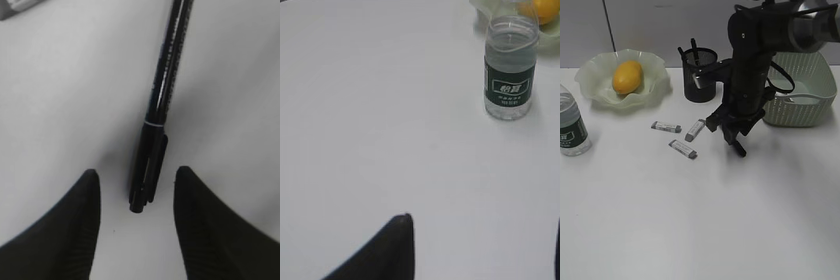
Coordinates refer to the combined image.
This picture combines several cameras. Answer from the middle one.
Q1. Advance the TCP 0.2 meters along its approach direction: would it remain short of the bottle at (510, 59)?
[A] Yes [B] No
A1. A

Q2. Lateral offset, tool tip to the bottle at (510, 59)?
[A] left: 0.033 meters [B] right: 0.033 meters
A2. B

